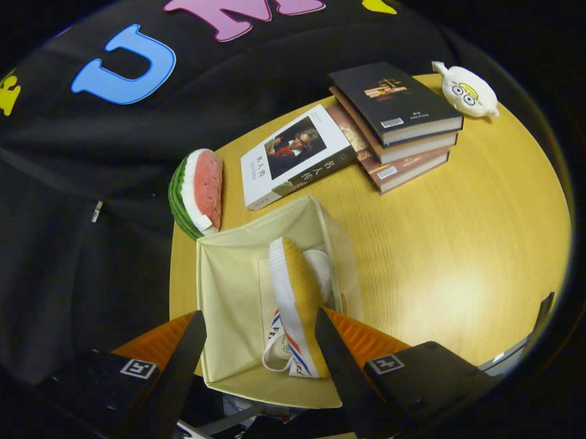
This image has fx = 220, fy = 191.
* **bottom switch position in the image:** not in this picture
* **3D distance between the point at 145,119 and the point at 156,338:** 0.821 m
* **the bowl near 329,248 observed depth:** no bowl visible
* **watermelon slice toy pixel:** 197,193
